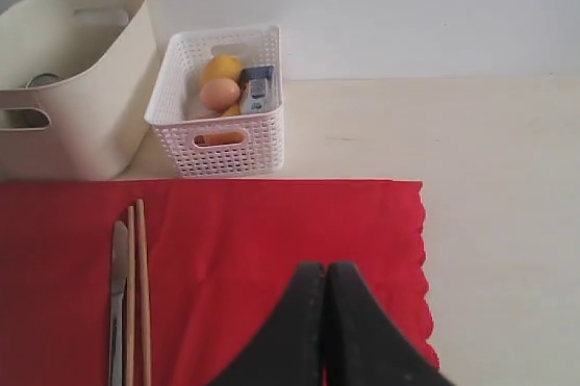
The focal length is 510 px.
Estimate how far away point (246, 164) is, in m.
0.586
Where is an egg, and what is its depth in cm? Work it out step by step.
Pixel: (219, 94)
Edges: (204, 105), (236, 82)
Apparent size = √((236 − 204)² + (105 − 82)²) = 39 px
True size ≈ 5.1 cm
Distance from the camera = focal length × true size ÷ apparent size = 510 × 5.1 ÷ 39 = 66.7 cm
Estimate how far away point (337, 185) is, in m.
0.547
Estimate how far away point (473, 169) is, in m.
0.575
